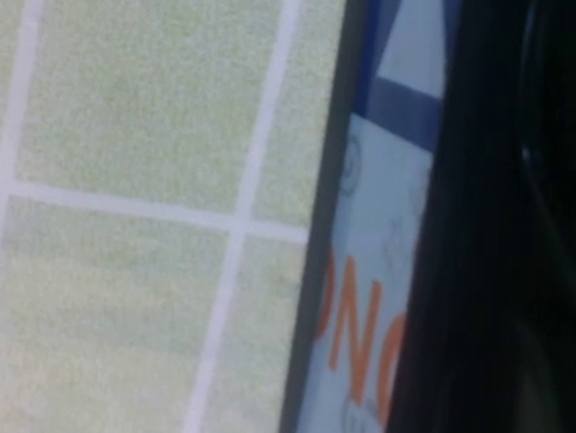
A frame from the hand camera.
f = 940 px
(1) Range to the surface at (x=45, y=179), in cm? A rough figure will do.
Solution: 15
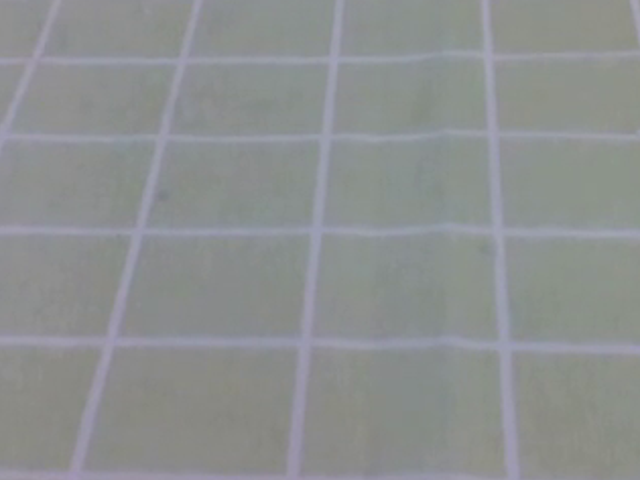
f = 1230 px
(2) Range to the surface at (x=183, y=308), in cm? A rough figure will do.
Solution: 32
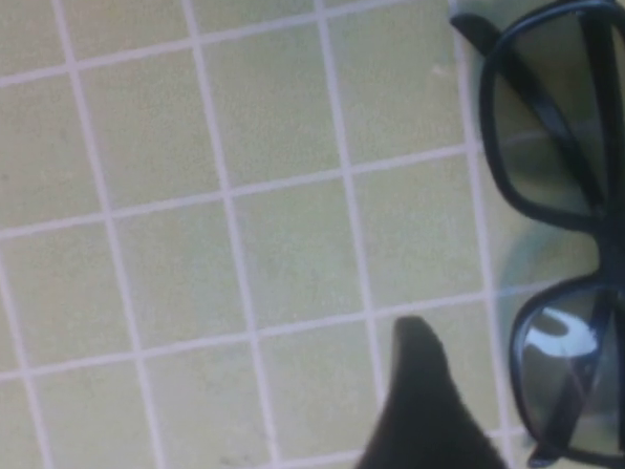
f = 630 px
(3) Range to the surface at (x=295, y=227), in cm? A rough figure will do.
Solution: 22
